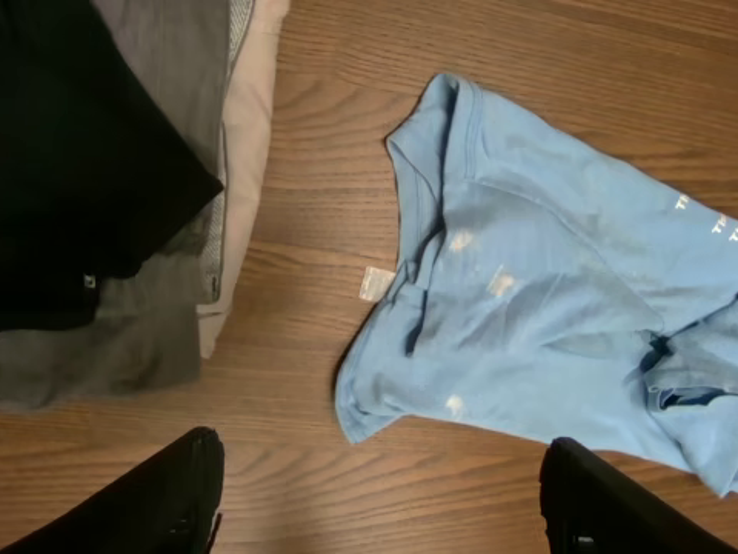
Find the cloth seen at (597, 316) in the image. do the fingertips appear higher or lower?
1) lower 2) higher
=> 1)
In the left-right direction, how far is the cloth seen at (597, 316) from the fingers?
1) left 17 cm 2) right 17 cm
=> 2)
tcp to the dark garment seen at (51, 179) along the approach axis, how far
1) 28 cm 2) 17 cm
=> 2)
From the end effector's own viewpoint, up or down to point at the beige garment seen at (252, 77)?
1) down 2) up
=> 2)
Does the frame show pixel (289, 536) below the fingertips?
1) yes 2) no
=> 1)
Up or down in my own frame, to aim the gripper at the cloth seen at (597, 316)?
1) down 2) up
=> 1)
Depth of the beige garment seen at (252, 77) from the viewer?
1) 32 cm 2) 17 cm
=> 1)
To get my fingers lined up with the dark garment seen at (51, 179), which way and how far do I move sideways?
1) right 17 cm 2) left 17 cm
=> 2)
